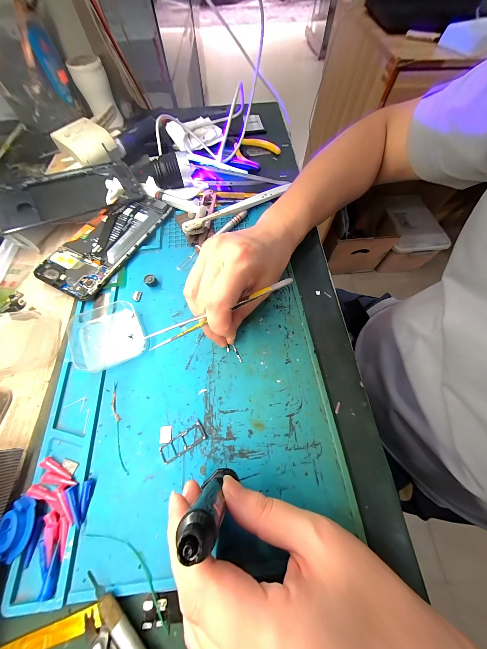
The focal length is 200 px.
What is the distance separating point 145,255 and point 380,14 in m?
1.032

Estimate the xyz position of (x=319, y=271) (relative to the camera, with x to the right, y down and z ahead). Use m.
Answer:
(0.092, -0.064, 0.248)

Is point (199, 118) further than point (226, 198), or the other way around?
point (199, 118)

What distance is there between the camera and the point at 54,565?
0.141 meters

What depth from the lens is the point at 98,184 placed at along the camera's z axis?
29.5 cm

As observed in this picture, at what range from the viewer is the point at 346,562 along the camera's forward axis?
0.104 metres

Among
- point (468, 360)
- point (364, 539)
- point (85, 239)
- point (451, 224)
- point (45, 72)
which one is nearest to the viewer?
point (364, 539)

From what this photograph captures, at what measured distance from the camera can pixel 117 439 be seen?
176mm

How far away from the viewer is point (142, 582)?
0.140 m

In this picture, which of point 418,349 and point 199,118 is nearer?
point 418,349

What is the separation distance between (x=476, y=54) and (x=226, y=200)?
27.47 inches

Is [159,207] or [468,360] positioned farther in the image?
[159,207]

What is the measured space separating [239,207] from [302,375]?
0.746 ft

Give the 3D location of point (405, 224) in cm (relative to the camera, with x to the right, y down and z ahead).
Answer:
(82.7, -51.1, 104.0)

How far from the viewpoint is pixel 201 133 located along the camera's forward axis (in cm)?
35.4

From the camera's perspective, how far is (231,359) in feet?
0.671

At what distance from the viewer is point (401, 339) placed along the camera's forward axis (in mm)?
289

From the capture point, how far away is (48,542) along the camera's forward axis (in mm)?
143

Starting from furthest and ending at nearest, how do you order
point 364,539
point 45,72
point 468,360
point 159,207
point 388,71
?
point 388,71 → point 45,72 → point 159,207 → point 468,360 → point 364,539

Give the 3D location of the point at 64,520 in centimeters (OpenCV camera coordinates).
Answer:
(-13.1, 14.4, 14.9)

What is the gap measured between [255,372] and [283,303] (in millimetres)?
84

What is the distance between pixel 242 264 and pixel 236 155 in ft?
0.924

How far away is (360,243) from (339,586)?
1.108 m
